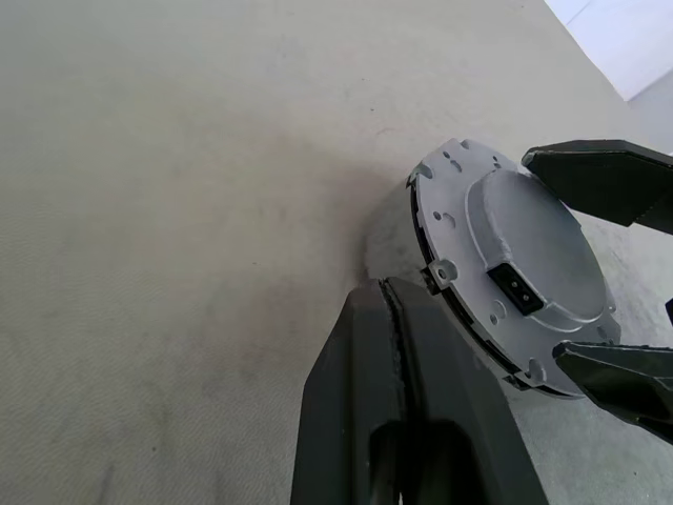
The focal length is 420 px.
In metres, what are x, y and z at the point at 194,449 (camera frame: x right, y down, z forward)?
(-0.029, 0.039, 0.084)

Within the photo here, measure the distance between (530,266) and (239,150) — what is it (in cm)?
9.4

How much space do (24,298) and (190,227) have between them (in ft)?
0.128

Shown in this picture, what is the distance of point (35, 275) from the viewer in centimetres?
8.5

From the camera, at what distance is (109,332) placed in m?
0.087

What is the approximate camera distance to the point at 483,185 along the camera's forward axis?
128 millimetres

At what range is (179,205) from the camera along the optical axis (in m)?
0.110

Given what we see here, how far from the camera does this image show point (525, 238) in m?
0.123

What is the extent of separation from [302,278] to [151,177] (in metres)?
0.049

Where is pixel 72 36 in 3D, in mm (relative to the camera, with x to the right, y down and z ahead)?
(-77, -64, 119)

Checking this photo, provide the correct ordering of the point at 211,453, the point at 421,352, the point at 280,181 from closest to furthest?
the point at 421,352 → the point at 211,453 → the point at 280,181

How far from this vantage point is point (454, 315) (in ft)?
0.358

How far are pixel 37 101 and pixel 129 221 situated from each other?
1.57 inches

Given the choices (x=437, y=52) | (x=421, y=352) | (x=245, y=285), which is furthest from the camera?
(x=437, y=52)

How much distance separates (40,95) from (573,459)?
0.192 meters

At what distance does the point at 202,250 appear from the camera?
0.107 m

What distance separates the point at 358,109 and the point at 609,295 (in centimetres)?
11.8

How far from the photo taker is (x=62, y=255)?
90 mm

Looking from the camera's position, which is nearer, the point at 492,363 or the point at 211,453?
the point at 211,453

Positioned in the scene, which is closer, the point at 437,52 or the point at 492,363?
the point at 492,363

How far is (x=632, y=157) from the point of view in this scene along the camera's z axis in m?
0.132

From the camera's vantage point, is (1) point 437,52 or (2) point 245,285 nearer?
(2) point 245,285

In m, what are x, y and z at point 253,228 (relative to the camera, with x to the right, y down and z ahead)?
(-0.024, -0.008, 0.118)
